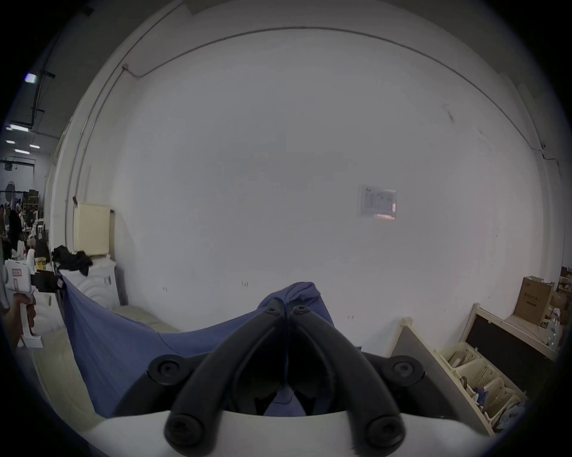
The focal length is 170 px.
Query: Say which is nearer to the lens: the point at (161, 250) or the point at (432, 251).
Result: point at (432, 251)
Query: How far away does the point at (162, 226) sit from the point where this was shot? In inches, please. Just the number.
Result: 38.1
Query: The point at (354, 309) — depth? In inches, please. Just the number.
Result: 32.2
